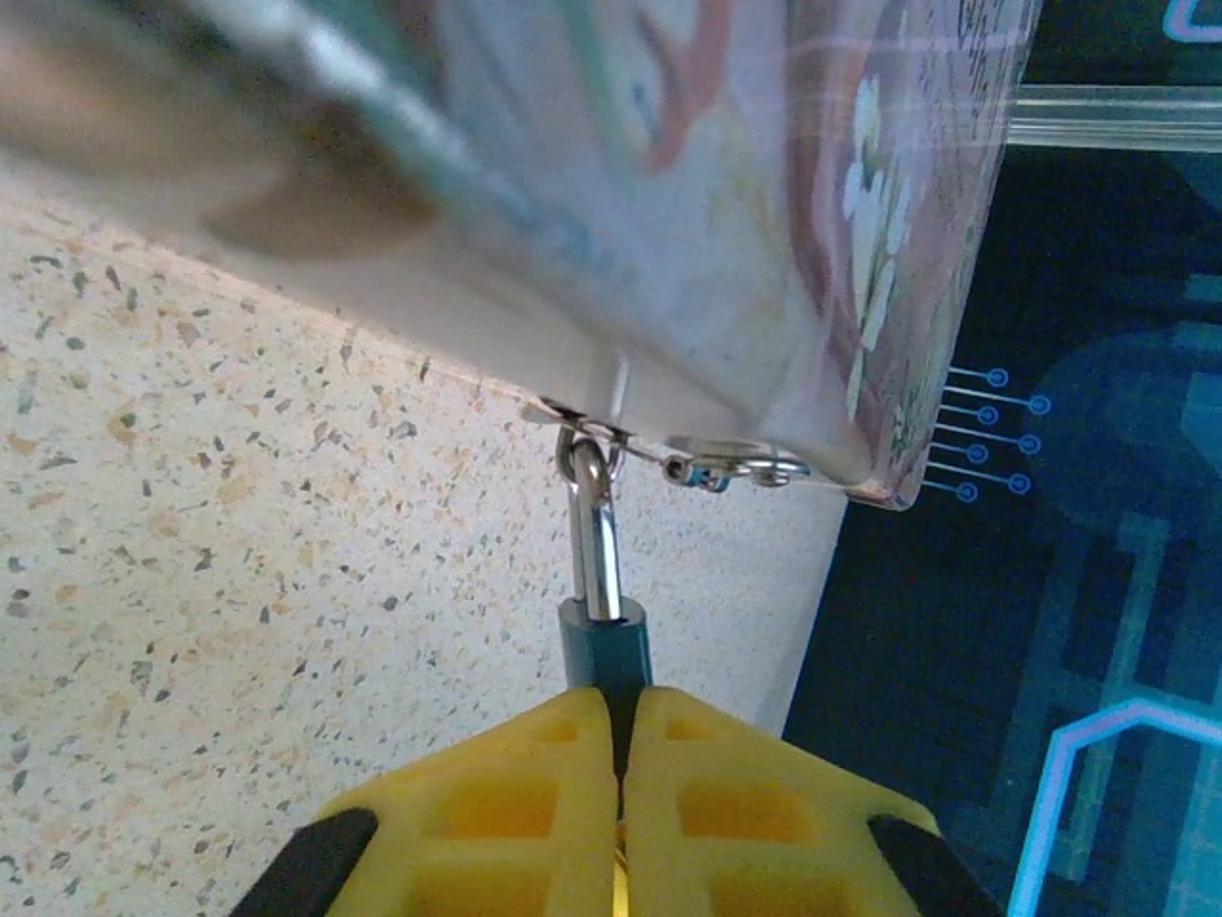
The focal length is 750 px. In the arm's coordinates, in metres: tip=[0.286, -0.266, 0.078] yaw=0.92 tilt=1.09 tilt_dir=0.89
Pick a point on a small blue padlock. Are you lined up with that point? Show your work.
Small blue padlock: at (606, 648)
Going straight down, the gripper lands at: (255, 573)
Gap right in the picture ~ 0.000 m
Gap up in the picture ~ 0.013 m, ignoring height (the point only appears below the landing spot because of the viewpoint)
Picture right, in the arm's axes = (cos(yaw), sin(yaw)) = (cos(0.92), sin(0.92)) = (0.606, 0.796)
Picture up, in the arm's axes = (-sin(yaw), cos(yaw)) = (-0.796, 0.606)
Move = gap right * picture right + gap up * picture up = 0.000 * (0.606, 0.796) + 0.013 * (-0.796, 0.606) = (-0.010, 0.008) m
Target = tip + move = (0.286, -0.266) + (-0.010, 0.008) = (0.276, -0.258) m
Distance to move = sqrt((-0.010)**2 + 0.008**2) = 0.013 m
Lined up (within 0.02 m)? 0.013 < 0.02, so yes
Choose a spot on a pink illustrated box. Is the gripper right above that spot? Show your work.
Pink illustrated box: at (764, 213)
Going straight down, the gripper lands at: (255, 573)
Gap right in the picture ~ 0.004 m
Gap up in the picture ~ 0.063 m
Picture right, in the arm's axes = (cos(yaw), sin(yaw)) = (cos(0.92), sin(0.92)) = (0.606, 0.796)
Picture up, in the arm's axes = (-sin(yaw), cos(yaw)) = (-0.796, 0.606)
Move = gap right * picture right + gap up * picture up = 0.004 * (0.606, 0.796) + 0.063 * (-0.796, 0.606) = (-0.048, 0.041) m
Target = tip + move = (0.286, -0.266) + (-0.048, 0.041) = (0.238, -0.225) m
Distance to move = sqrt((-0.048)**2 + 0.041**2) = 0.063 m
Lined up (within 0.02 m)? 0.063 >= 0.02, so no
